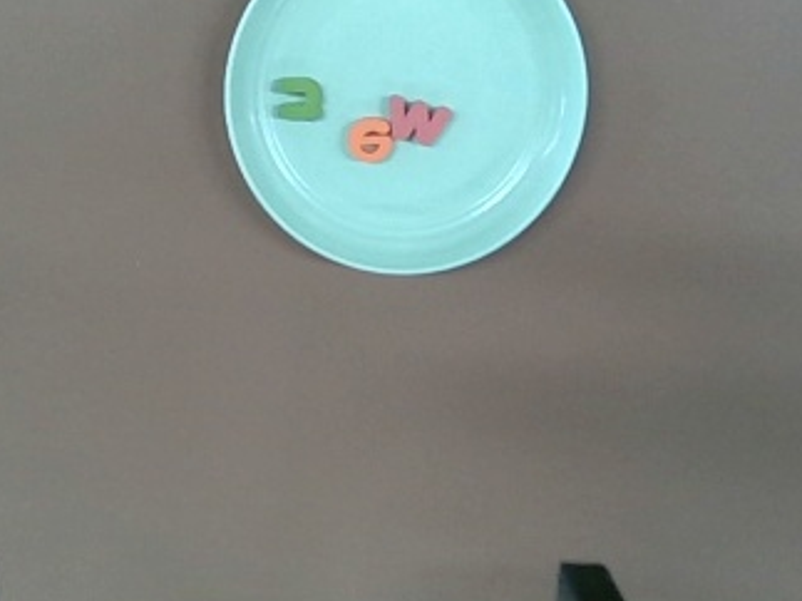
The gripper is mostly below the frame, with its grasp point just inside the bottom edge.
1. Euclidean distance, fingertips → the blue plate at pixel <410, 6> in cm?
41.7 cm
